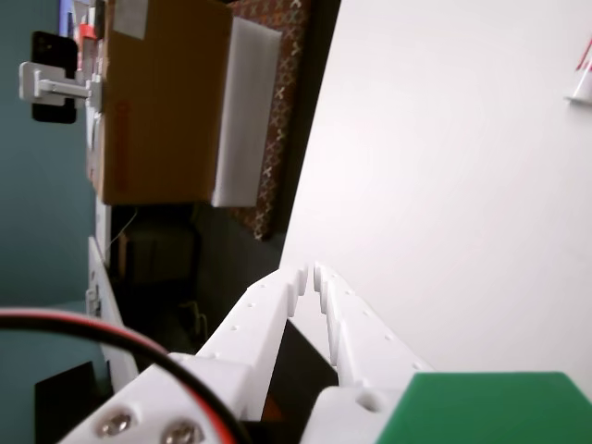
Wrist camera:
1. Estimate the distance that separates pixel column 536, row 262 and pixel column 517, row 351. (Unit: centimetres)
8.1
